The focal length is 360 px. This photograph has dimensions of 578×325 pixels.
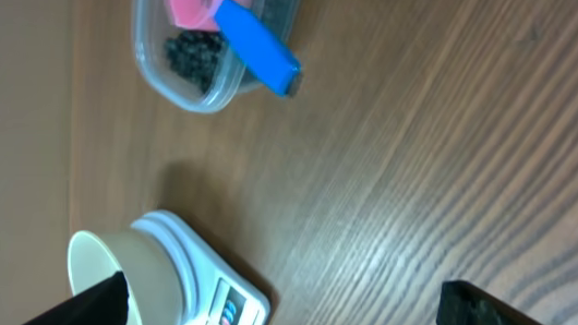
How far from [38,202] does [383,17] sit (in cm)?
66.0

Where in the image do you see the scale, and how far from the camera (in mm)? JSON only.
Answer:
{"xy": [217, 309], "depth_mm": 388}

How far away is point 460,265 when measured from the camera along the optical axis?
0.238 m

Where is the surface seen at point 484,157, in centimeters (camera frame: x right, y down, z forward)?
(12.1, -0.3, 21.7)

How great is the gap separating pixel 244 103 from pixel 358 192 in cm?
13.6

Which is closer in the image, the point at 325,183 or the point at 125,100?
the point at 325,183

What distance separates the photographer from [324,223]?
0.992ft

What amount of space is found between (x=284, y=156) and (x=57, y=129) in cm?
46.7

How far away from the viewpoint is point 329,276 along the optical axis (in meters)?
0.310

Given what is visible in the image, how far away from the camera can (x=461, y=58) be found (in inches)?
8.43

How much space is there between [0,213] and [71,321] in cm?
67.6

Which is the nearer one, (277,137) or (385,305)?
(385,305)

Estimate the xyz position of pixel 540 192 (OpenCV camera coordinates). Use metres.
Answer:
(0.145, 0.017, 0.202)

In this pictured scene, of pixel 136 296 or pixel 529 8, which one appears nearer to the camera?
pixel 529 8

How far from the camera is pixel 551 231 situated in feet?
0.664

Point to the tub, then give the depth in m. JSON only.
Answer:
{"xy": [152, 47], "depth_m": 0.297}

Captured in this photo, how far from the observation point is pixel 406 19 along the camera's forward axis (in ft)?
0.753

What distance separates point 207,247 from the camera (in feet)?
1.289

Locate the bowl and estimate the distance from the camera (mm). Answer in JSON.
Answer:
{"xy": [145, 288], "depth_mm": 345}

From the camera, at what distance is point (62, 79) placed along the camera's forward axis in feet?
1.801
